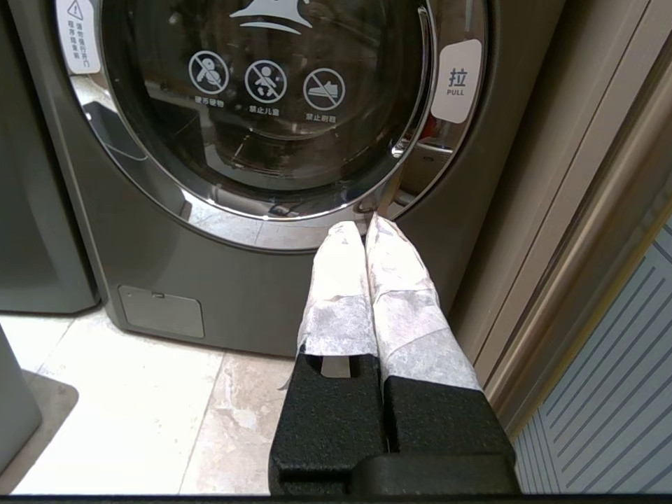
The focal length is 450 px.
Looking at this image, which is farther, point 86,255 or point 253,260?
point 86,255

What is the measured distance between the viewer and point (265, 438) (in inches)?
31.11

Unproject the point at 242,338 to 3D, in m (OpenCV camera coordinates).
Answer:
(-0.184, 0.168, 0.879)

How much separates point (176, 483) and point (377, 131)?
2.058ft

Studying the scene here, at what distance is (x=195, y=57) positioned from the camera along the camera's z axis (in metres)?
0.570

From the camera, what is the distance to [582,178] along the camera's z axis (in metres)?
0.616

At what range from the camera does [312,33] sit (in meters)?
0.548

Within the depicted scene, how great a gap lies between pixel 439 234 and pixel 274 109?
31.7cm

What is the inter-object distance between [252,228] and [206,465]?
40.1 centimetres

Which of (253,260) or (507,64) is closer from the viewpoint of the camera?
(507,64)

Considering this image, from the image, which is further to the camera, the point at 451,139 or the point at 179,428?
the point at 179,428

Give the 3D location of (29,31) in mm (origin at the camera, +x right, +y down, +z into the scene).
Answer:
(-400, -288, 572)

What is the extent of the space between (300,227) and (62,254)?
0.492 metres

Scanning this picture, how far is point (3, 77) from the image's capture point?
0.639 m

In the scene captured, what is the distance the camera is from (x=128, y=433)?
76.3cm

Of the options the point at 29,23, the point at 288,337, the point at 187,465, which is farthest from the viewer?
the point at 288,337

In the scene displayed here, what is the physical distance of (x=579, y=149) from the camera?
0.599 metres

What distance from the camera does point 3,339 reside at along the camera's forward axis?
0.626 meters

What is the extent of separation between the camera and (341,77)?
0.579 metres

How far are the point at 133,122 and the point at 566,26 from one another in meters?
0.588

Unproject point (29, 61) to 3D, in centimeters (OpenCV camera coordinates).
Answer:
(-42.7, -26.5, 61.0)

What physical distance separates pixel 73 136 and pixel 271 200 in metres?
0.306

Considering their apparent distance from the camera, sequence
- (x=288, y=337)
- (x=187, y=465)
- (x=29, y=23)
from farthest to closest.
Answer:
(x=288, y=337) → (x=187, y=465) → (x=29, y=23)
